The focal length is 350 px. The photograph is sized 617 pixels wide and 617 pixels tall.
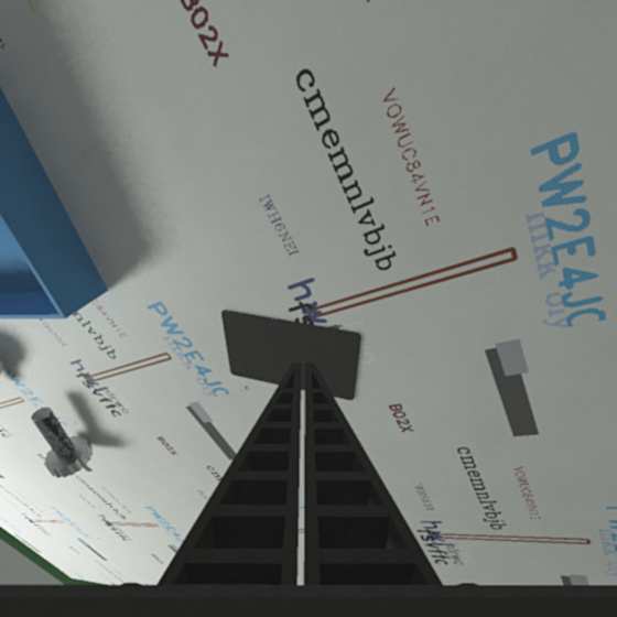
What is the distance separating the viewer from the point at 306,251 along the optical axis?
0.574 ft

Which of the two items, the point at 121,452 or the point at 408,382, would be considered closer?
the point at 408,382

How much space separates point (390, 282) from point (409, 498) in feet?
0.60

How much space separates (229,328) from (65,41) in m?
0.16

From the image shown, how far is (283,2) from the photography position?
125mm

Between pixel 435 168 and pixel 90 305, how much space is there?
23.5 centimetres

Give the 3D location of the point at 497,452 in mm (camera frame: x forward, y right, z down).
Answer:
(212, 115, 88)

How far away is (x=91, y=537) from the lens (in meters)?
0.53

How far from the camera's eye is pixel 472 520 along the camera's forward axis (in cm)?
25.4

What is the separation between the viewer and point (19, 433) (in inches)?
15.67

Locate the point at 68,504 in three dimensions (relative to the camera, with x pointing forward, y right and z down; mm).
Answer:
(482, -333, 271)

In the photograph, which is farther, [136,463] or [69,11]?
[136,463]

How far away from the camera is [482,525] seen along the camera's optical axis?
25.4 cm

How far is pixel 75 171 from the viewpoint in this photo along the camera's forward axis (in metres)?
0.19

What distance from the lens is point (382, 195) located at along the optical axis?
0.494 ft

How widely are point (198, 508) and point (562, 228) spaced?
404 mm

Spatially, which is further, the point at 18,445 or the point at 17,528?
the point at 17,528
